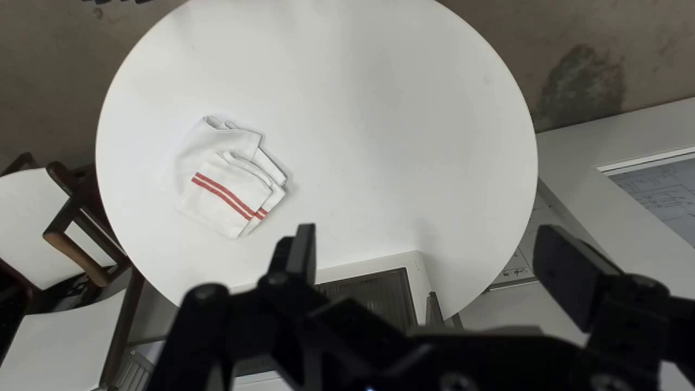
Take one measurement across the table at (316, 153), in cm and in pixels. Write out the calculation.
Physical span ~ 84.4 cm
Endpoints: (96, 143), (537, 163)
Span in the image = sqrt((537 - 96)**2 + (163 - 143)**2) = 441 px
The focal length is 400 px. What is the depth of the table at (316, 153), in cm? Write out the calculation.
Depth = focal length * physical span / span in the image = 400 * 84.4 / 441 = 76.6 cm
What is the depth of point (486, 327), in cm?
104.8
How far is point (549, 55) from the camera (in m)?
1.30
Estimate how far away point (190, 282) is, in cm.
94.1
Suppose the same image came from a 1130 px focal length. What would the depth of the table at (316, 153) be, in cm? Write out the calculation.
Depth = focal length * physical span / span in the image = 1130 * 84.4 / 441 = 216.3 cm
